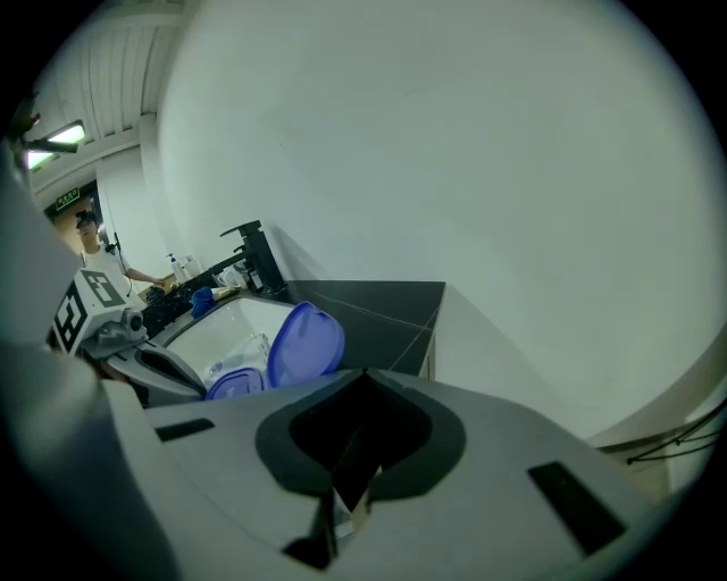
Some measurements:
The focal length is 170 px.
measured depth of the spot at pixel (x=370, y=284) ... 30.9cm
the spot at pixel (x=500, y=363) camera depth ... 25.9cm
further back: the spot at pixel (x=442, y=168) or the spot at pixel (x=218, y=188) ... The spot at pixel (x=218, y=188)
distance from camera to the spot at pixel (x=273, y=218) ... 37.7cm
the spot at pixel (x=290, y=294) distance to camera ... 37.8cm
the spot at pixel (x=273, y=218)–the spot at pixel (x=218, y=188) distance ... 32.8cm
